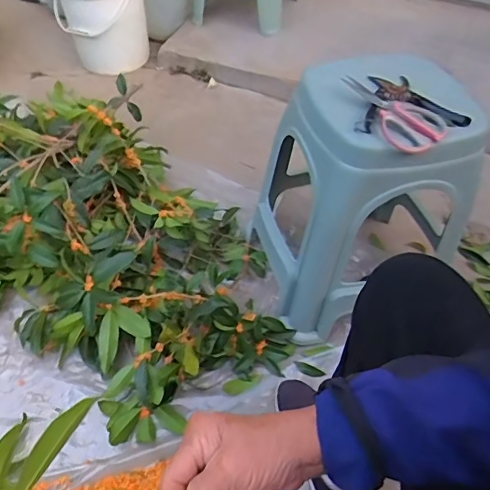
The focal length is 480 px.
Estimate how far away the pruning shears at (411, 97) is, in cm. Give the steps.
Edge pixels: (363, 119), (471, 119)
Actual size across the line of sight ≈ 17.7 cm
Size in the image = 471 - 363 = 108 px
Distance from the camera = focal length · actual size / size in the image = 480 · 17.7 / 108 = 78.7 cm
